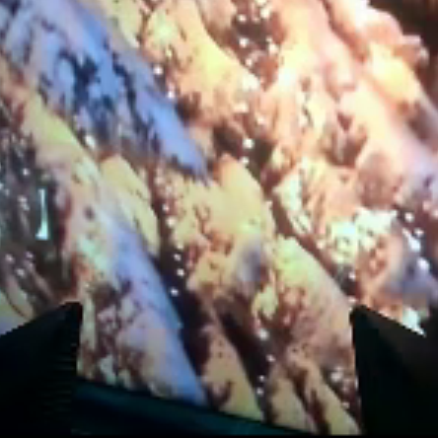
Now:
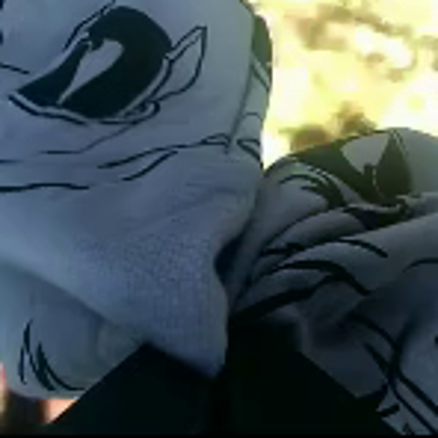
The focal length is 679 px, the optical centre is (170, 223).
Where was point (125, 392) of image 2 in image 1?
on the gripper
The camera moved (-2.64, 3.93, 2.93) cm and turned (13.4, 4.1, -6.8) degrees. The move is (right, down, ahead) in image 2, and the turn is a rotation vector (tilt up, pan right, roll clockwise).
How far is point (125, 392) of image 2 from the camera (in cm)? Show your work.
Match in image 1: it moves with the camera, so can't triangulate
Depth by eye ≈ 11.4 cm
